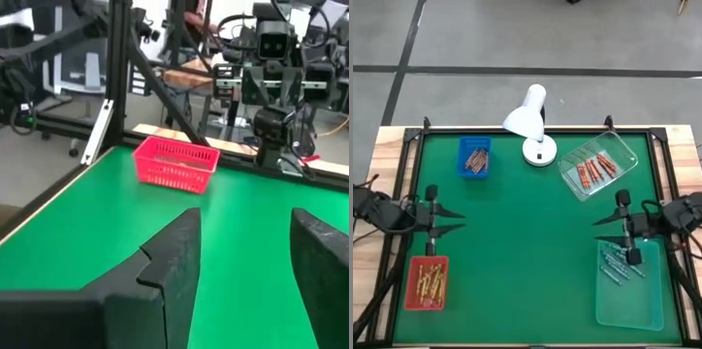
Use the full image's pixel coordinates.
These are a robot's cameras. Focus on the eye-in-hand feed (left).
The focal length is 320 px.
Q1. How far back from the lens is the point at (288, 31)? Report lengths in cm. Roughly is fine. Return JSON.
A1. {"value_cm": 45}

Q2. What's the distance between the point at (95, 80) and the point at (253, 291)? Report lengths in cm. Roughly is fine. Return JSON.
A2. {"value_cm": 227}

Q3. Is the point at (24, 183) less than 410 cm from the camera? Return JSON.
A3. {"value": true}

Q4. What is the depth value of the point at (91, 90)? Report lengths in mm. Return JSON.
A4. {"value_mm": 2440}

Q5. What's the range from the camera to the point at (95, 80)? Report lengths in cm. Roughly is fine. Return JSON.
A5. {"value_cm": 240}

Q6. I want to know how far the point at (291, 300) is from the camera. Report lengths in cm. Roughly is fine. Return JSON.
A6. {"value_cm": 38}

